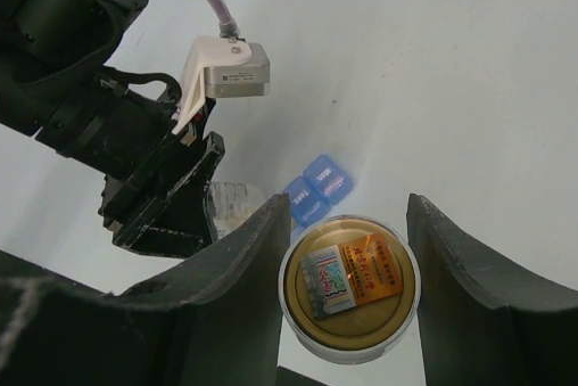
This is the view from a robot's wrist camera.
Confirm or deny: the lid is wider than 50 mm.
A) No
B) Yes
A
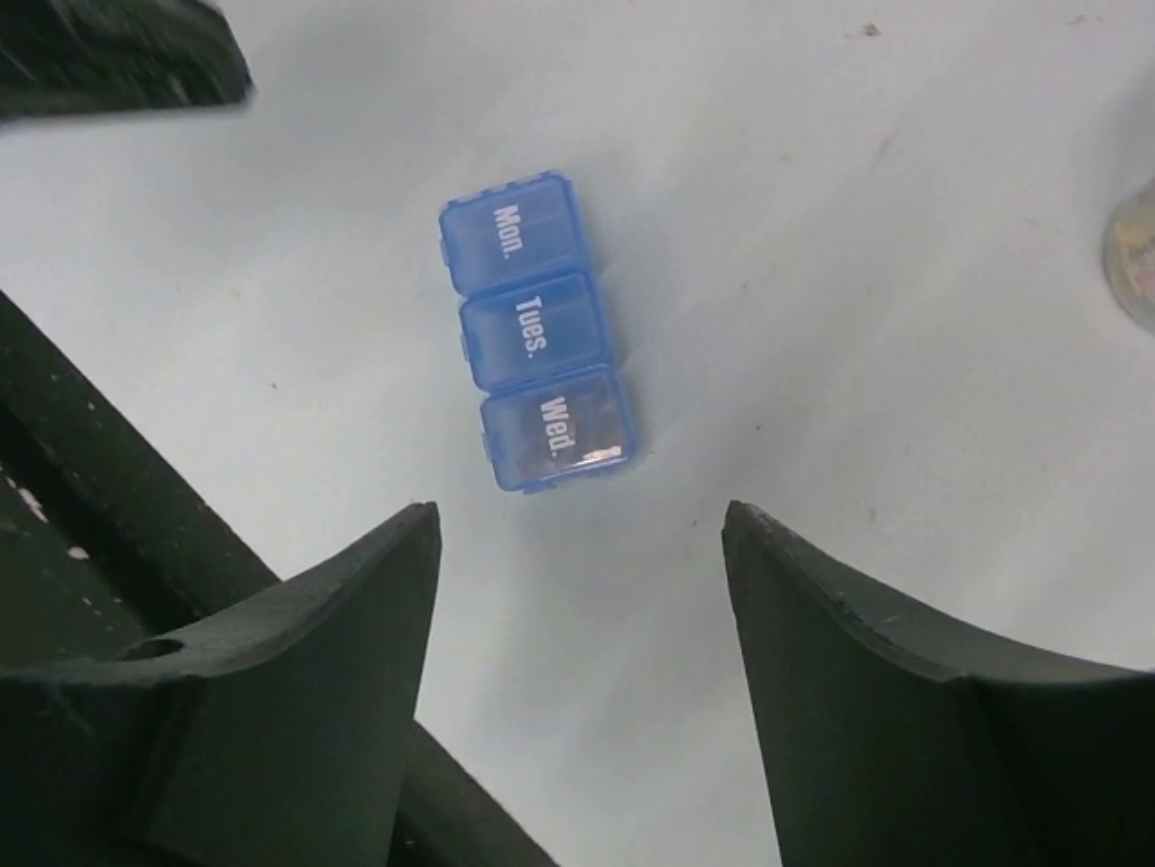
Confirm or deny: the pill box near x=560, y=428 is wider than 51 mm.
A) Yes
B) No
B
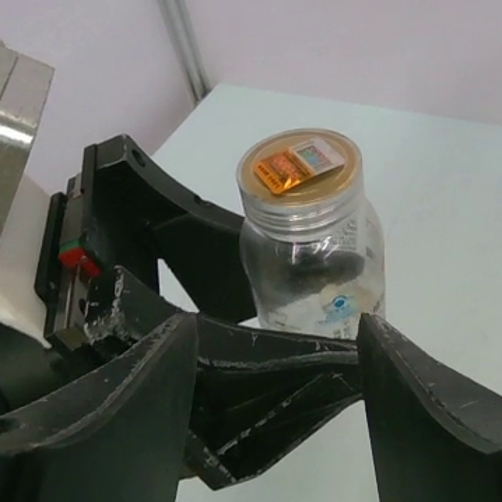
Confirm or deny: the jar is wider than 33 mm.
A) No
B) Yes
B
